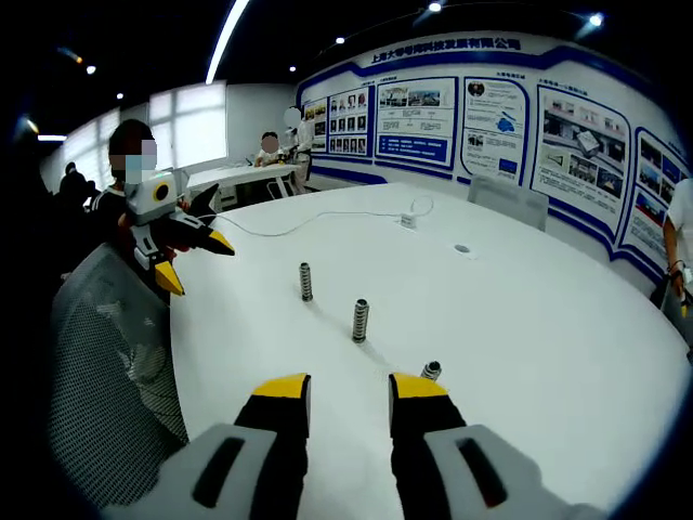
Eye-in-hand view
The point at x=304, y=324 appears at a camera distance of 0.291 meters.
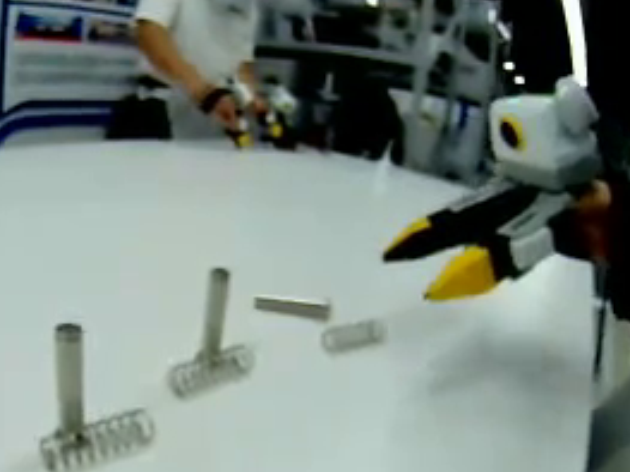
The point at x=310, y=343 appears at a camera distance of 0.348 meters.
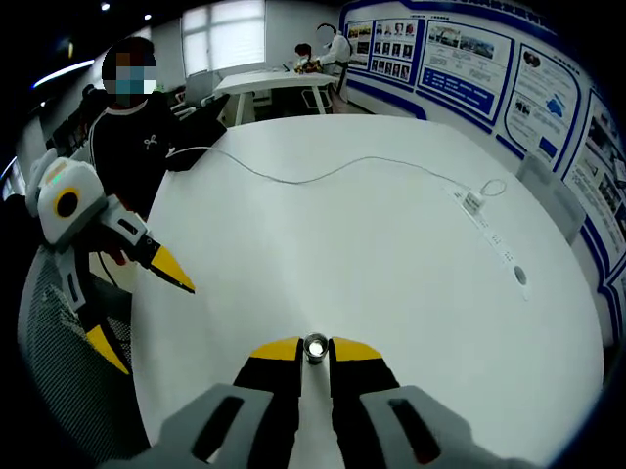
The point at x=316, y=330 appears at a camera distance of 0.189 meters.
